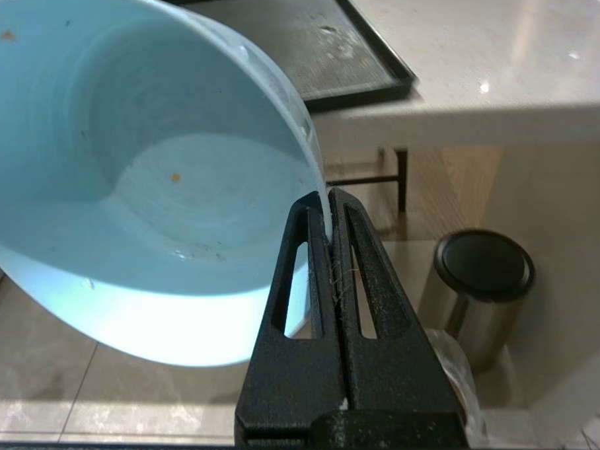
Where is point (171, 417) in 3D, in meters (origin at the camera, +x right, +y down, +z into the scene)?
(-0.317, 0.471, 1.022)

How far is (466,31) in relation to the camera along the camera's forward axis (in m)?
0.46

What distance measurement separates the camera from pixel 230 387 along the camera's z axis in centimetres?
106.9

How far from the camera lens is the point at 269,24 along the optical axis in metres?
0.50

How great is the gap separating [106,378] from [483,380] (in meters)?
0.97

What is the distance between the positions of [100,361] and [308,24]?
104.8 cm

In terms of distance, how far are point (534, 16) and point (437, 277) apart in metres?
0.57

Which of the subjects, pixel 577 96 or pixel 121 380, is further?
pixel 121 380

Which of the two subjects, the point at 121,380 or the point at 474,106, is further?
the point at 121,380

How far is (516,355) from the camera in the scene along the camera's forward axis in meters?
1.06

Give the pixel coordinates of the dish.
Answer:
(131, 181)

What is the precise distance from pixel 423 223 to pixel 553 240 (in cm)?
60.8

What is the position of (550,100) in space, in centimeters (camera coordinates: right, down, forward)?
(20.8, -10.4, 35.4)

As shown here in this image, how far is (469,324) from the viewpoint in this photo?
36.57 inches

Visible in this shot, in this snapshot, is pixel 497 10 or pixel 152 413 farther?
pixel 152 413

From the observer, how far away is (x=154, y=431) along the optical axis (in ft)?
3.29

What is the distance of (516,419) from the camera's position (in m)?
0.99

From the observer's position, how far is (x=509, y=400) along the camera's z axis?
1.02 meters
